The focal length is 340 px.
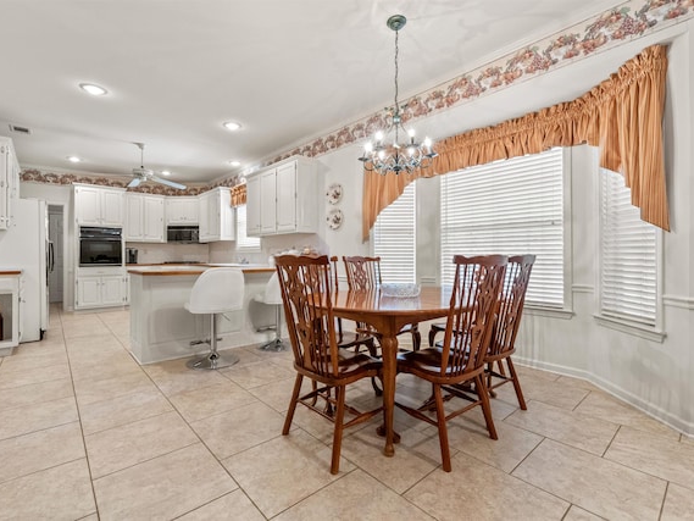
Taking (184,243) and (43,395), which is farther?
(184,243)

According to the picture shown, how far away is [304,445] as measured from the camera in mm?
1866

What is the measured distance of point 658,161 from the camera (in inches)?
84.8

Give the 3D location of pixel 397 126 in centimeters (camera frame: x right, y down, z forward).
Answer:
(36, -98, 250)

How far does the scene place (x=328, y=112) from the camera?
13.1ft

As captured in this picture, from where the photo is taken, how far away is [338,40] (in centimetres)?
266

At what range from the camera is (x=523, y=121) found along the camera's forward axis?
308 centimetres

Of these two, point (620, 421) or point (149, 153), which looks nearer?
point (620, 421)

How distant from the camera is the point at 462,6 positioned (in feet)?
7.64

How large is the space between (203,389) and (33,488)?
3.82ft

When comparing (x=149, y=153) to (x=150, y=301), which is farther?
(x=149, y=153)

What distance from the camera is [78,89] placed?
333 cm

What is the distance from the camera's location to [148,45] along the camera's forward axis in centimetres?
268

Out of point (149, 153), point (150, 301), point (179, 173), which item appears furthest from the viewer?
point (179, 173)

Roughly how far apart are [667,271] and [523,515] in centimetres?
177

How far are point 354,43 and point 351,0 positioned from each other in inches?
17.2

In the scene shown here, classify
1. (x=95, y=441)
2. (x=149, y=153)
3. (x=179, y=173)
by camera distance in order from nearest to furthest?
(x=95, y=441)
(x=149, y=153)
(x=179, y=173)

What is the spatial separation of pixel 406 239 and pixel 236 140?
2.89 metres

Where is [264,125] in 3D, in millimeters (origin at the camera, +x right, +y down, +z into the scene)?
(-1064, -1733, 4351)

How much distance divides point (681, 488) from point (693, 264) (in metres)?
1.21

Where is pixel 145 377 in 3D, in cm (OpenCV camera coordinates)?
(-172, 100, 287)

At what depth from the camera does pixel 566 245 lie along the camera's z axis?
2.98m

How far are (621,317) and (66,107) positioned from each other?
567cm
